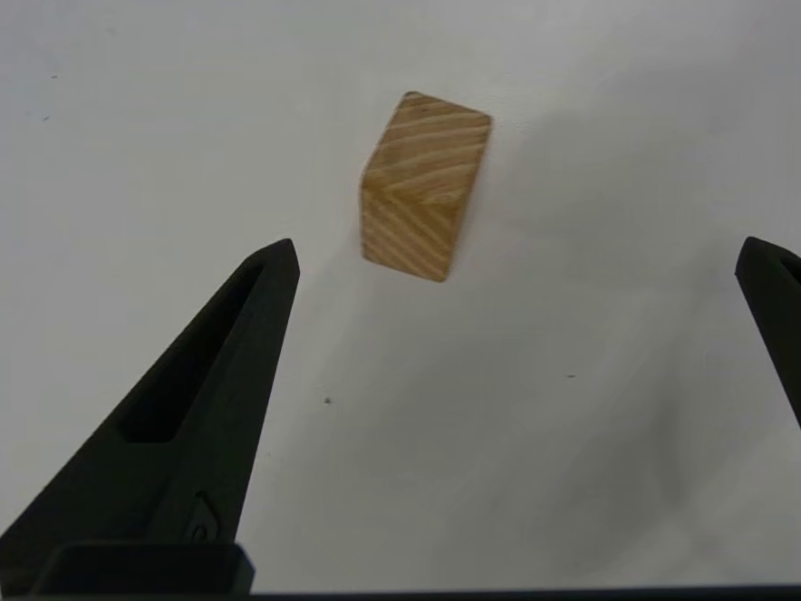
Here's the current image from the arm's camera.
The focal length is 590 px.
5 cm of clearance, enough for the pale wooden block at pixel column 420, row 173? True or false? true
Say the depth of the pale wooden block at pixel column 420, row 173. [cm] A rough figure will do. about 14 cm
How long is the pale wooden block at pixel column 420, row 173, as best you can tell (cm)? A rough figure will do. about 5 cm
